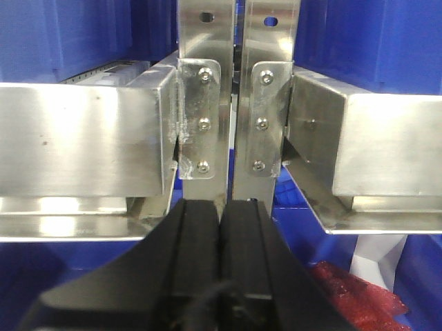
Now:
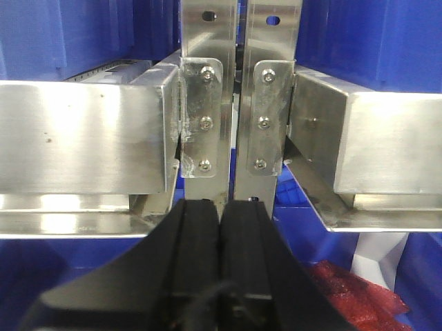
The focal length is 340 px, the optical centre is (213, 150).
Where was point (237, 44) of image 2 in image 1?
[235, 45]
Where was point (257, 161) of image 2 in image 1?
[256, 163]
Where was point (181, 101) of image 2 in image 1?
[179, 103]
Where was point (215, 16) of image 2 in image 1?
[213, 17]
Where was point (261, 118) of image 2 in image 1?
[259, 120]
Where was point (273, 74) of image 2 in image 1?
[271, 75]
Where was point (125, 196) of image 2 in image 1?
[122, 198]
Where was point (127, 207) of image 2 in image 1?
[124, 210]
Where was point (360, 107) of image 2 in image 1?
[358, 109]
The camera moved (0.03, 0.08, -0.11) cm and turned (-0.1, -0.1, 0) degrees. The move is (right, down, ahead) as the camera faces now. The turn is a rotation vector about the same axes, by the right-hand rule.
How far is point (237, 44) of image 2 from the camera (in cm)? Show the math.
Match in image 1: (235, 45)
Lens distortion: small
With the camera's turn undone = (235, 45) rotated by (0.1, 0.1, 0) degrees = (236, 44)
Shift in x = 236 - 237 = -1 px, too small to triangulate
Estimated depth ≈ 35.0 cm
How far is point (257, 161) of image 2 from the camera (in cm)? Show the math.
Match in image 1: (256, 163)
Lens distortion: small
With the camera's turn undone = (256, 163) rotated by (0.1, 0.1, 0) degrees = (257, 162)
Shift in y = 162 - 161 = 1 px, too small to triangulate
Estimated depth ≈ 35.7 cm
